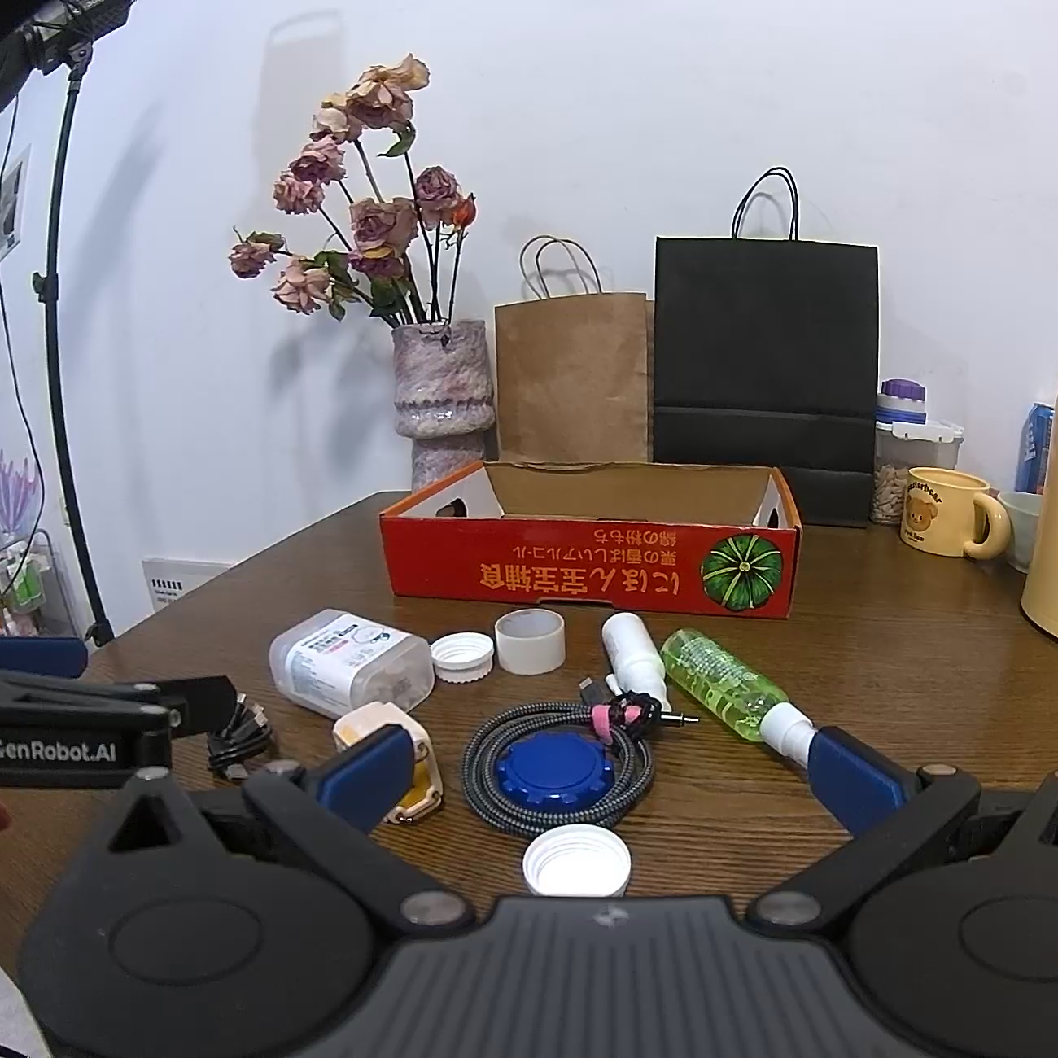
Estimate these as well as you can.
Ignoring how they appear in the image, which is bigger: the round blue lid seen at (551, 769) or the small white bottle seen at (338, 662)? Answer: the small white bottle
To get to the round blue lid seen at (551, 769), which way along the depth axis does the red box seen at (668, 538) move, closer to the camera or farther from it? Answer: closer
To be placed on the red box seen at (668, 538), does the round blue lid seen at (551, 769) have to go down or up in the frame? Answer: up
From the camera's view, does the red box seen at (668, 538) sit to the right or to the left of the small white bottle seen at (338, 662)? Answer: right
